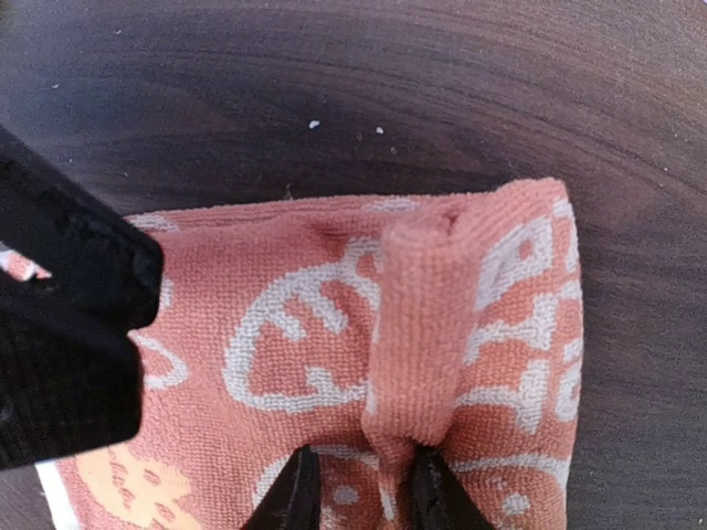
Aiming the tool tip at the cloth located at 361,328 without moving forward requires 0.0 inches to the left and 1.5 inches up.
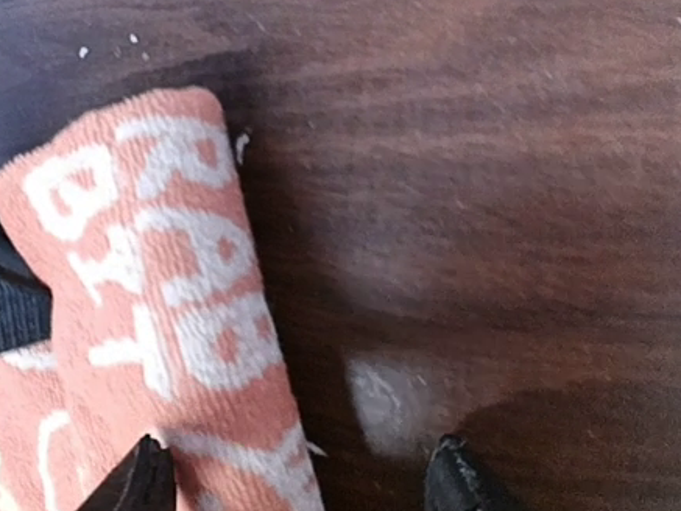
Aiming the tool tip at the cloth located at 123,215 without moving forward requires 1.3 inches to the left and 1.7 inches up.
